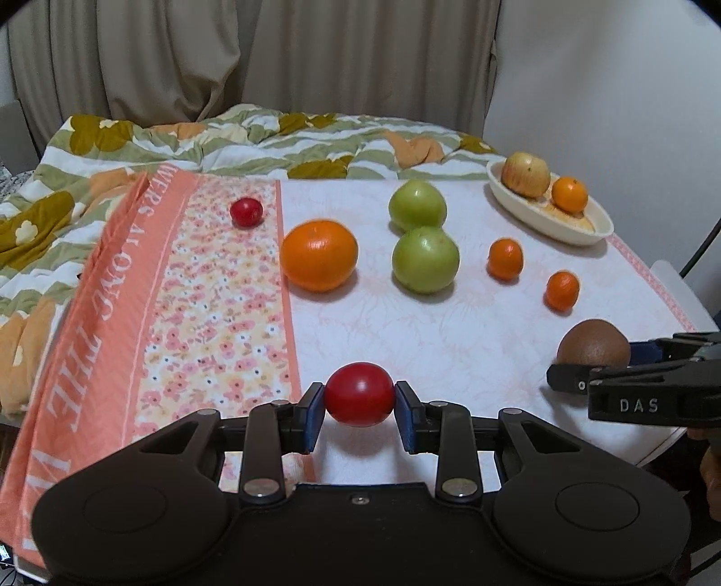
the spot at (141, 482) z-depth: 5.5 cm
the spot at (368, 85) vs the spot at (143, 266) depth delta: 96.7 cm
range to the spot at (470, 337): 24.0 cm
